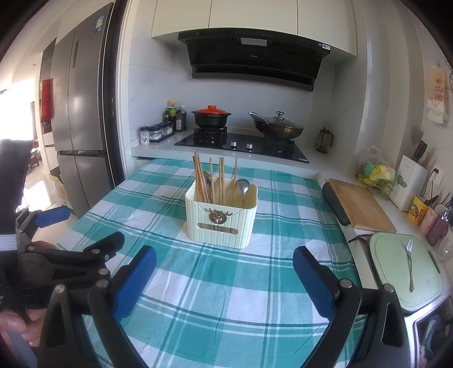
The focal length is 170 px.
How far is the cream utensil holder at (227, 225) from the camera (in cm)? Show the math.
True size ≈ 15.5 cm
Edges: (185, 206), (254, 217)
Size in the image = √((254 - 185)² + (217 - 206)²) = 70 px
Distance from the camera = focal length · true size / size in the image = 170 · 15.5 / 70 = 37.6 cm
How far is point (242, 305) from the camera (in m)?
0.29
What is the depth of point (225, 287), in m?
0.33
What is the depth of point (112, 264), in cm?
33.2
